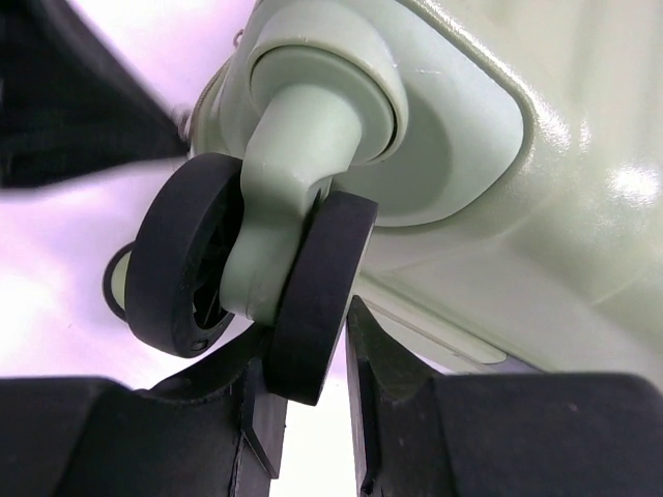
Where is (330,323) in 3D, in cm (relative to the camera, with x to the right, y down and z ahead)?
(-0.1, 1.7, 9.8)

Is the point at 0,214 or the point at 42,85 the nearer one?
the point at 42,85

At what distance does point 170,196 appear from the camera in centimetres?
10.2

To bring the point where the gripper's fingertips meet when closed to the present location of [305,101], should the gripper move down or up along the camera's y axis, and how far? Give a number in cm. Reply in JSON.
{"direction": "up", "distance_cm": 6.0}

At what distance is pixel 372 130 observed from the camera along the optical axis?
0.123 metres

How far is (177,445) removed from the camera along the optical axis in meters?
0.051

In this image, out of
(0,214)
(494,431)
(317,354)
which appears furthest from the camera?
(0,214)

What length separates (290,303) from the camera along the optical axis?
101 millimetres

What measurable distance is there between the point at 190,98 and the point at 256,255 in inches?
10.42

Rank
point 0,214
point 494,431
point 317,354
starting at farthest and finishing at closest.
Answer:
1. point 0,214
2. point 317,354
3. point 494,431

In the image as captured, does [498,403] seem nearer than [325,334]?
Yes

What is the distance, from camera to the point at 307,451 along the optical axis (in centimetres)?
30.1

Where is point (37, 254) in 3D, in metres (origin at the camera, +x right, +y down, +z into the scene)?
(-0.191, 0.001, 0.262)

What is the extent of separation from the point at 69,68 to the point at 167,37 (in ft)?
0.775

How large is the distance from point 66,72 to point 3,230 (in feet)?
0.592

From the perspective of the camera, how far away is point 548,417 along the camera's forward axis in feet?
0.105

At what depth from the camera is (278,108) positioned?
4.44 inches

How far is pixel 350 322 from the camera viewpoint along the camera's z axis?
11.5 centimetres

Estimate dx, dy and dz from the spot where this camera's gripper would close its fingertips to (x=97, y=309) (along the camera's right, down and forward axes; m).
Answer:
(-0.151, 0.018, 0.120)

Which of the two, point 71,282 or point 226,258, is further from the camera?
point 71,282

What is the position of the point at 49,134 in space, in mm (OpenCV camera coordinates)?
(-100, -42, 142)

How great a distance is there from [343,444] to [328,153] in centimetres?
26.8

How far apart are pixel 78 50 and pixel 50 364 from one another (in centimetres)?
20.4

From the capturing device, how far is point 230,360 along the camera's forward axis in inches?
3.46

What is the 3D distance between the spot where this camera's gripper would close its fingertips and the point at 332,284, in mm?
50

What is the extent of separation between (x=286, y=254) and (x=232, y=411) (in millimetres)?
51

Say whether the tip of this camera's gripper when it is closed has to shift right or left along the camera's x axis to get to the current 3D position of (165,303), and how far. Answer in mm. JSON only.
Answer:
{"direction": "left", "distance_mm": 35}
